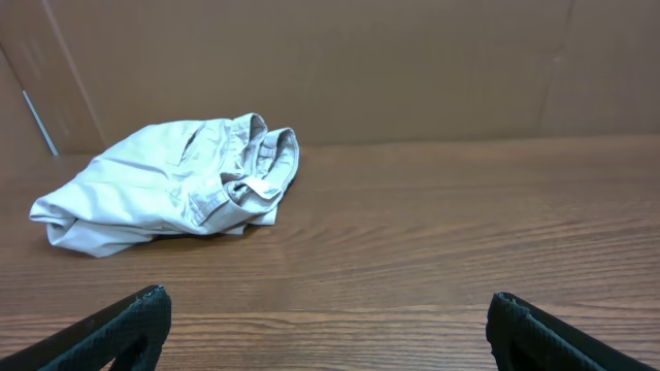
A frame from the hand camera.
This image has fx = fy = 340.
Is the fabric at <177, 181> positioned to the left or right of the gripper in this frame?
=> left
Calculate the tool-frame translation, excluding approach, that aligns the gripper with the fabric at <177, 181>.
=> left by 192 millimeters; down by 107 millimeters
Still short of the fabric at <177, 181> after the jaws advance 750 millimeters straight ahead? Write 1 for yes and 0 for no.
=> 0
